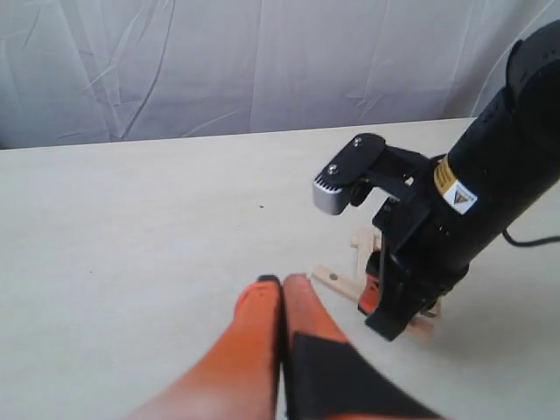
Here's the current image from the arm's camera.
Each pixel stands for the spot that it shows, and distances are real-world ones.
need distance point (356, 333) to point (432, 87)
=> Around 74.0 cm.
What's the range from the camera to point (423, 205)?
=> Around 29.1 cm.
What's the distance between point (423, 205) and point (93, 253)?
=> Around 35.6 cm.
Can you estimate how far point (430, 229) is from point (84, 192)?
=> Around 43.7 cm.
